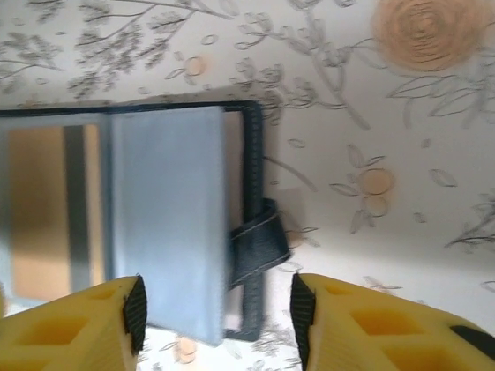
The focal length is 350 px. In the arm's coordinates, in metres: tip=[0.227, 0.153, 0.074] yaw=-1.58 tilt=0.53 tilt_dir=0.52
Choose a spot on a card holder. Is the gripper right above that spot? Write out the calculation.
Card holder: at (258, 243)
Where the gripper would land: (253, 246)
Gap right in the image ≈ 0.002 m
Gap up in the image ≈ 0.001 m
Image right, in the arm's axes = (cos(yaw), sin(yaw)) = (cos(-1.58), sin(-1.58)) = (-0.009, -1.000)
Image up, in the arm's axes = (-sin(yaw), cos(yaw)) = (1.000, -0.009)
Move = gap right × image right + gap up × image up = 0.002 × (-0.009, -1.000) + 0.001 × (1.000, -0.009) = (0.001, -0.002) m
Goal = tip + move = (0.227, 0.153) + (0.001, -0.002) = (0.228, 0.151) m
Length of the move = √(0.001² + (-0.002)²) = 0.002 m
Lined up (within 0.02 m)? 0.002 < 0.02, so yes
